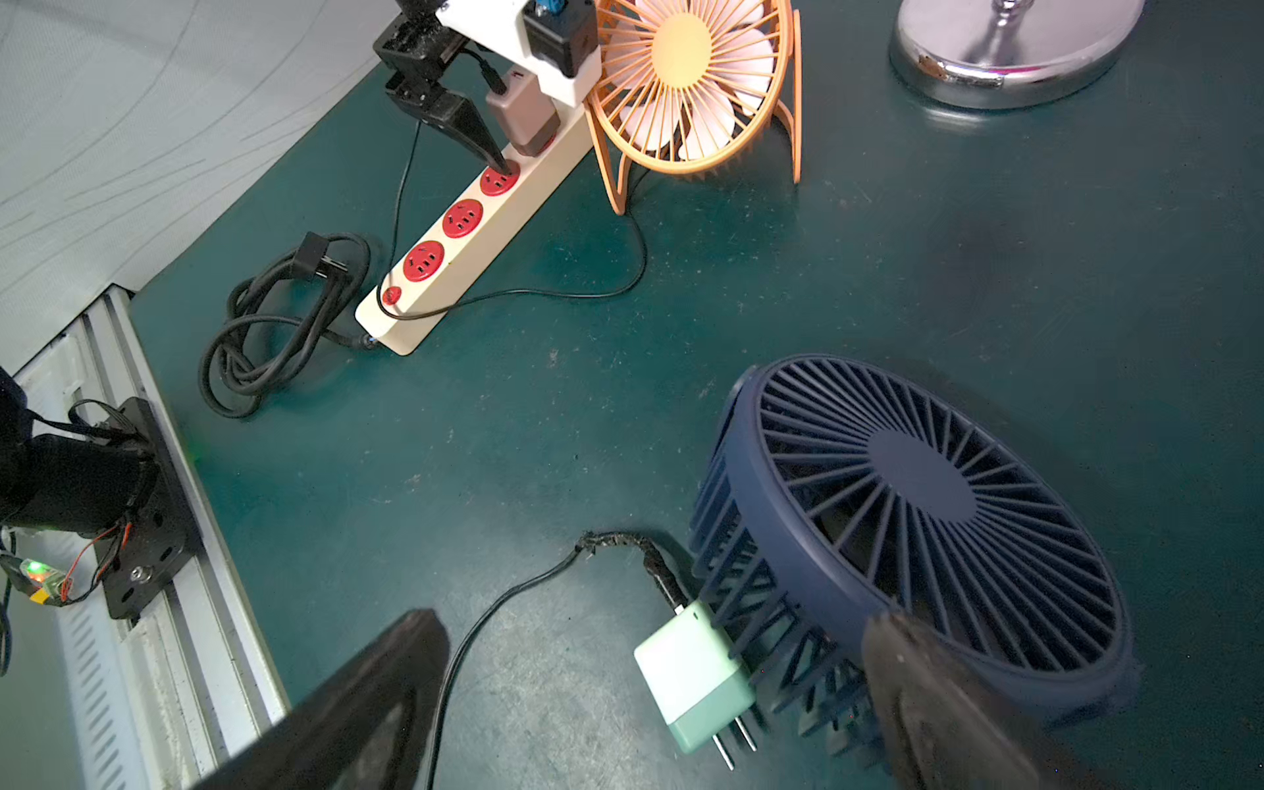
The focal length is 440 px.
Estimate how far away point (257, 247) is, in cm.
48.4
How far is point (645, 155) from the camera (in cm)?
29.8
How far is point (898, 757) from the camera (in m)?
0.087
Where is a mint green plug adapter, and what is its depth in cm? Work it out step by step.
Location: (700, 681)
Edges: (661, 714), (744, 667)
Span in the image = sqrt((744 - 661)^2 + (714 - 667)^2) = 95 px
Real span: about 4.2 cm
Distance = focal length * real span / span in the image = 440 * 4.2 / 95 = 19.5 cm
